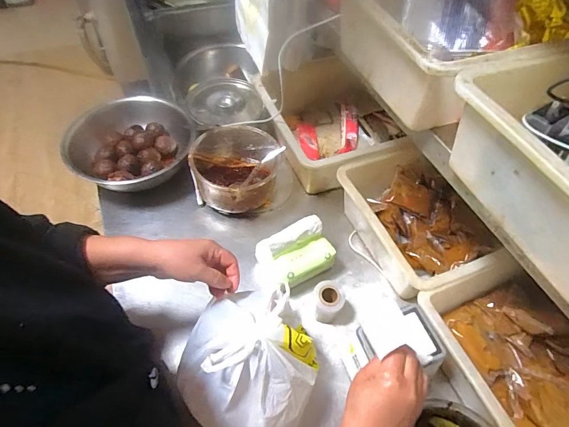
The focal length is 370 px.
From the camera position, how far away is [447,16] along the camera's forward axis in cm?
54.6

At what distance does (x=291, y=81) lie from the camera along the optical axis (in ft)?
3.071

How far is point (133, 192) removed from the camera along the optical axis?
76.7 centimetres

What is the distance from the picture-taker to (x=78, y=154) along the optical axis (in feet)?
2.679

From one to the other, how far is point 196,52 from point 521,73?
1.245 metres

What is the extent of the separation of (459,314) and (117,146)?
756 mm

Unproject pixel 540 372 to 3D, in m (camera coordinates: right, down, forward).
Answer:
(0.388, 0.241, 0.562)

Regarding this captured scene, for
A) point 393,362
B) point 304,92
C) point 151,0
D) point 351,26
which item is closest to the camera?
point 393,362

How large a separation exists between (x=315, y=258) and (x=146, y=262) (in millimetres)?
289

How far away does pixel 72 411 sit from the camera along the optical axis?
0.454 meters

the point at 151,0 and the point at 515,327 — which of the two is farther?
the point at 151,0

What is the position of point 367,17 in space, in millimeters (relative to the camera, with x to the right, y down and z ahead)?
(109, -256, 485)

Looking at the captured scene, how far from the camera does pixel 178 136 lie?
0.859 m

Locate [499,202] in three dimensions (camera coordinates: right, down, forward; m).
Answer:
(0.235, -0.012, 0.405)

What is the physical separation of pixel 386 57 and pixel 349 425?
1.463ft

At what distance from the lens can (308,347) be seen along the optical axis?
19.31 inches

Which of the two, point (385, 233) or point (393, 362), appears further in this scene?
point (385, 233)

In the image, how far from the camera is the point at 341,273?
2.284 feet

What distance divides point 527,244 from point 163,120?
0.752 metres

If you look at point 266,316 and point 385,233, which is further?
point 385,233

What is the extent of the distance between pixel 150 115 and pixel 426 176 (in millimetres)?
626

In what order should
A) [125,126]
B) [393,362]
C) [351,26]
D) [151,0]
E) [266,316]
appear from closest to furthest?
1. [393,362]
2. [266,316]
3. [351,26]
4. [125,126]
5. [151,0]

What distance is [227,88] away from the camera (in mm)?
867
